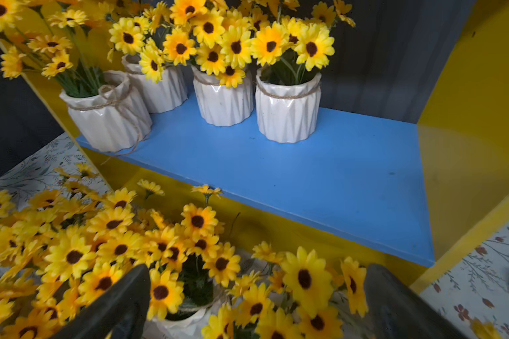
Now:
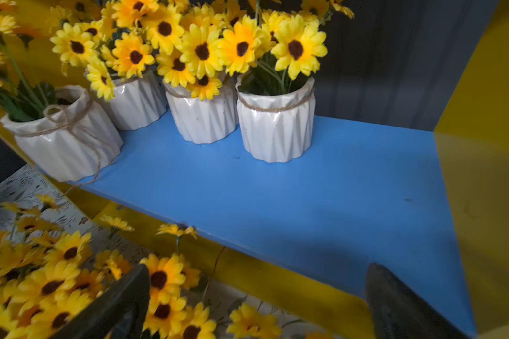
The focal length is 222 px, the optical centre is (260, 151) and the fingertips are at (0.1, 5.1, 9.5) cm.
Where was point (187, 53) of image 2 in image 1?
[226, 47]
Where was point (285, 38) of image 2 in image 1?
[304, 40]
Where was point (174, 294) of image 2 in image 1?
[210, 231]
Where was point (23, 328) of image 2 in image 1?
[94, 252]
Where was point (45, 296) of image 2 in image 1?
[111, 229]
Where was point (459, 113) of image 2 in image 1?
[436, 106]
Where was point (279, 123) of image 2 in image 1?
[292, 109]
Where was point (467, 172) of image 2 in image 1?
[437, 151]
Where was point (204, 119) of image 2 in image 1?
[226, 104]
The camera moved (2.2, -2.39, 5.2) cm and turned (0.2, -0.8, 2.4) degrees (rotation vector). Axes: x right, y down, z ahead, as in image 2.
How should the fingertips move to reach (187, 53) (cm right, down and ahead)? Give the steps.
Same point in image 1: (226, 47)
Lens distortion: small
Without the rotation = (226, 47) rotated by (-0.2, 0.8, -2.4) degrees = (225, 50)
Shift in x = 225 - 187 = 38 px
Pixels from centre = 225 - 260 = -35 px
Depth = (focal length * move right - pixels from centre * move ahead) / shift = (222 * 2.2 - (-35) * 5.2) / 38 = (488.4 - (-182)) / 38 = 670.4 / 38 = 17.6 cm
Right of the camera ≈ -5.8 cm
Down from the camera ≈ -7.3 cm
From the fingertips = (right, down, depth) - fingertips = (-5.8, -7.3, 17.6) - (0.1, 5.1, 9.5) = (-5.9, -12.4, 8.1) cm
Between the fingers? no
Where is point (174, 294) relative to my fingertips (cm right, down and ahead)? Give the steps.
Same point in image 1: (210, 231)
Lens distortion: small
Without the rotation = (210, 231) rotated by (-0.2, 0.8, -2.4) degrees = (217, 234)
Shift in y = 234 - 294 = -60 px
Pixels from centre = 234 - 151 = 83 px
Depth = (focal length * move down - pixels from centre * move ahead) / shift = (222 * (-2.39) - 83 * 5.2) / (-60) = (-530.58 - 431.6) / (-60) = -962.18 / (-60) = 16.0 cm
Right of the camera ≈ -6.2 cm
Down from the camera ≈ 9.6 cm
From the fingertips = (right, down, depth) - fingertips = (-6.2, 9.6, 16.0) - (0.1, 5.1, 9.5) = (-6.3, 4.5, 6.5) cm
Between the fingers? no
